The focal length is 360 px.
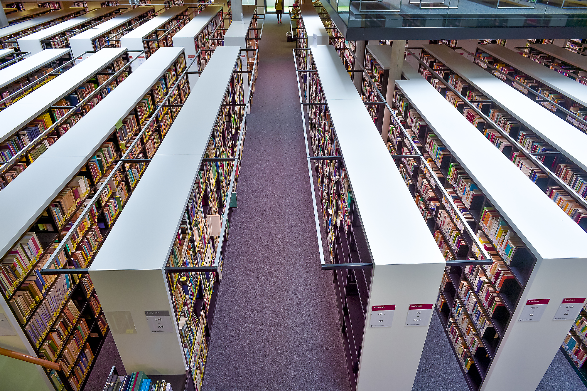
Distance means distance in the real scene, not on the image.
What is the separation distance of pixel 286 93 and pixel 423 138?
6543mm

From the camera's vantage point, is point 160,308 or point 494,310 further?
point 494,310

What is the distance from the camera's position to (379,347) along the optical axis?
280cm

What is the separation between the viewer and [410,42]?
7.41 m

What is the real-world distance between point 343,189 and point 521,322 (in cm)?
201

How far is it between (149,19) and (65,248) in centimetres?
1185

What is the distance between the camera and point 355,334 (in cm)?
359

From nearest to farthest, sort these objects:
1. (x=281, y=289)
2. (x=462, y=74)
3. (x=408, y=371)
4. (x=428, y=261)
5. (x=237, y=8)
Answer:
(x=428, y=261) < (x=408, y=371) < (x=281, y=289) < (x=462, y=74) < (x=237, y=8)

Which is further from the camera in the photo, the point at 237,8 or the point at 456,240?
the point at 237,8

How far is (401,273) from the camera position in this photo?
8.11 feet

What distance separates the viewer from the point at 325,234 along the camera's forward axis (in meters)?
5.57

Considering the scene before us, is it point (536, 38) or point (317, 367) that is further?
point (536, 38)

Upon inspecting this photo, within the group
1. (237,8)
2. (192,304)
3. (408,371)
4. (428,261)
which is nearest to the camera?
(428,261)

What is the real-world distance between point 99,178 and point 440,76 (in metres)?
5.33

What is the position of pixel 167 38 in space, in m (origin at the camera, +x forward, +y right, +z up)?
(11.50, -3.99, 4.98)

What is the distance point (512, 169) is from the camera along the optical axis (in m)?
3.35

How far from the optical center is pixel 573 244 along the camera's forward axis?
8.30 feet

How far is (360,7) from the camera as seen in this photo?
513 cm

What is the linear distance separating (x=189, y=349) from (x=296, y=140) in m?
5.83

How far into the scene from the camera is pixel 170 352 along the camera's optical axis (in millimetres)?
2777

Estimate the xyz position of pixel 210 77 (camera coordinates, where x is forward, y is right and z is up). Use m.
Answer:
(5.91, -1.36, 1.93)

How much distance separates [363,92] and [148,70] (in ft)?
12.6

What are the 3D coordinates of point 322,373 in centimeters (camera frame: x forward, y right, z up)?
(370, 29, -181)
